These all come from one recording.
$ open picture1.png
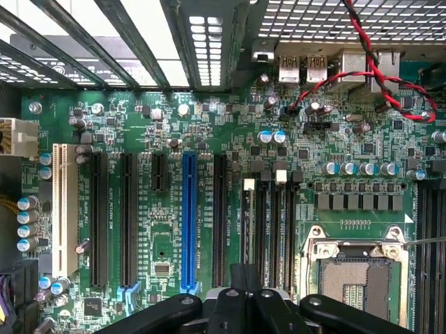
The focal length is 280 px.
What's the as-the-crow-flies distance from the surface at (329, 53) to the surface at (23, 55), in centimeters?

16.6 cm

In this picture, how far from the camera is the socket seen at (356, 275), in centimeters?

19.1 cm

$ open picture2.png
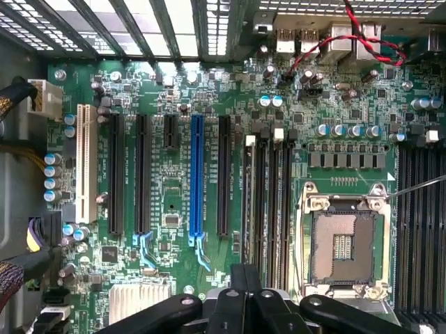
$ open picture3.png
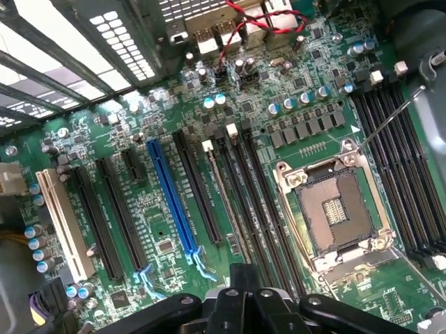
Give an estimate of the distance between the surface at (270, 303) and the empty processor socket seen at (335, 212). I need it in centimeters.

14.6 cm

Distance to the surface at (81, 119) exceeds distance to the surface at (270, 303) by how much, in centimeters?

12.1 cm

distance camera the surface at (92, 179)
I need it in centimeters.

21.3 cm

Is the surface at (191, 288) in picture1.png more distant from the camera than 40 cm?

nope

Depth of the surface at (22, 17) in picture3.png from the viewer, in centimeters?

10.9 cm

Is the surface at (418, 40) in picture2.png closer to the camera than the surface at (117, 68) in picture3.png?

nope

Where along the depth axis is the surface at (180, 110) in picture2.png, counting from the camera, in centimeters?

21.2 cm

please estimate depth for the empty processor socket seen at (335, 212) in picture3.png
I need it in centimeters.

21.8 cm

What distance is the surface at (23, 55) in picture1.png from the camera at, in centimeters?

13.1 cm

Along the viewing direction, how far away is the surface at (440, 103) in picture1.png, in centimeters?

19.2 cm

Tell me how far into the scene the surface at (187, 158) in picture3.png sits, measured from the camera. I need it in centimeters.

21.0 cm

